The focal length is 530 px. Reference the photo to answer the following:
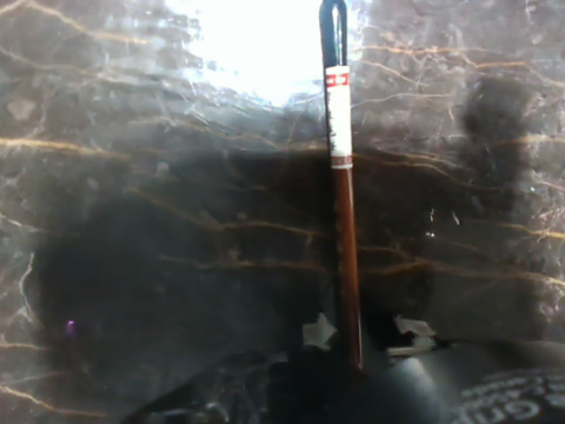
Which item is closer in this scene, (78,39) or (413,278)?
(78,39)

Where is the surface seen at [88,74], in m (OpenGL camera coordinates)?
(-0.068, 0.048, -0.187)

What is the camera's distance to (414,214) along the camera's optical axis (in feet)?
0.683

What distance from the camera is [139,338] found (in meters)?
0.209

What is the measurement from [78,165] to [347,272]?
109mm

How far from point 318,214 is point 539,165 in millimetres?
87

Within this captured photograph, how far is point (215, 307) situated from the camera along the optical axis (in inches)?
8.24

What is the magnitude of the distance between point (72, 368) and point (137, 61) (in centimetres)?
12.1

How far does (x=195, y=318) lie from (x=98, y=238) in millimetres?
49

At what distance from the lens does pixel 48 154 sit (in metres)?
0.192

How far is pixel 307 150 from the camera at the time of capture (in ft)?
0.653

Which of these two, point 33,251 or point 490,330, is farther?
point 490,330

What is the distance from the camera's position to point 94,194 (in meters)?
0.196

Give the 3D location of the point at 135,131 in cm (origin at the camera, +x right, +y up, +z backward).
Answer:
(-5.3, 2.9, -19.2)

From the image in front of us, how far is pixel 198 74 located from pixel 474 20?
0.332 ft

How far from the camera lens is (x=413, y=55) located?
0.195 meters

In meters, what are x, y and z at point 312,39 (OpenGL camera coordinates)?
(0.011, 0.061, -0.191)

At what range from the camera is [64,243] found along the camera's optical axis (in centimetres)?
19.9

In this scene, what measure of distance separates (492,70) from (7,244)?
0.626 feet

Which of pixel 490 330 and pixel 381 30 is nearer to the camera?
pixel 381 30

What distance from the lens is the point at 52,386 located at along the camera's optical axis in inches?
8.31
